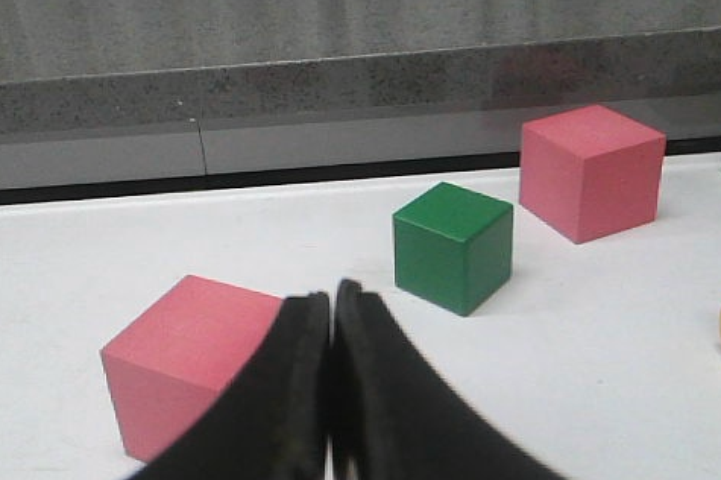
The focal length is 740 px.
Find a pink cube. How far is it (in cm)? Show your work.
Position in the image: (188, 360)
Edge pixels: (115, 413), (255, 292)
Span in pixels = √((255 - 115)² + (413 - 292)²) = 185 px
Physical span ≈ 7.8 cm
Depth = focal length · physical span / span in pixels = 740 · 7.8 / 185 = 31.2 cm
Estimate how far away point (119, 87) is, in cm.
52.4
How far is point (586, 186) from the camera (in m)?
0.446
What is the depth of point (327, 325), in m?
0.112
